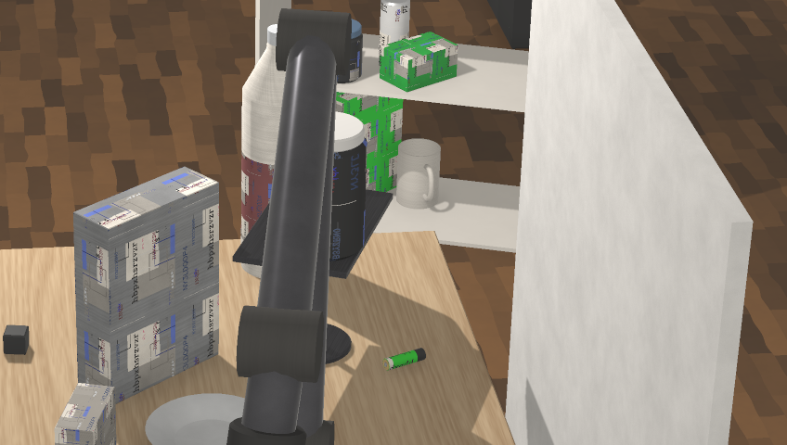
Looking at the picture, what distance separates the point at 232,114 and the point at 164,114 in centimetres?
13.6

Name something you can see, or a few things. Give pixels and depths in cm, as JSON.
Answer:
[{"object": "block", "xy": [16, 339], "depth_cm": 282.4}, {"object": "box", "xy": [148, 282], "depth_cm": 271.7}]

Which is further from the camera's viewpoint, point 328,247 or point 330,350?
point 330,350

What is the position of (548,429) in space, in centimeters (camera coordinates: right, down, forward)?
(18.9, 25.4, 304.7)

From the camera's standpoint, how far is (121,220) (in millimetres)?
2660

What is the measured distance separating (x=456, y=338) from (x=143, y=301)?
0.393m

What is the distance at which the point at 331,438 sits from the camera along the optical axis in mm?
2468

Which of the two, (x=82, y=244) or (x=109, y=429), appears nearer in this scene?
(x=109, y=429)

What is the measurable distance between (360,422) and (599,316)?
0.951 ft

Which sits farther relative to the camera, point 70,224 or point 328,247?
point 70,224

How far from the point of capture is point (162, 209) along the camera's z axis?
2695mm

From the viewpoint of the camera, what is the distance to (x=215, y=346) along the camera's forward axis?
2841 millimetres

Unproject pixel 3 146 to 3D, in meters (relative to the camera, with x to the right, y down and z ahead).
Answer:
(-0.763, -0.150, 4.866)

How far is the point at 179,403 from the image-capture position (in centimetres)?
272.1

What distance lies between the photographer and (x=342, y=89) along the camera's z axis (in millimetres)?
4460

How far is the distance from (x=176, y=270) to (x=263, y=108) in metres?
0.264

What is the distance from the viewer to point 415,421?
2.736m

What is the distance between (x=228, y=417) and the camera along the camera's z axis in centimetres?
271.7
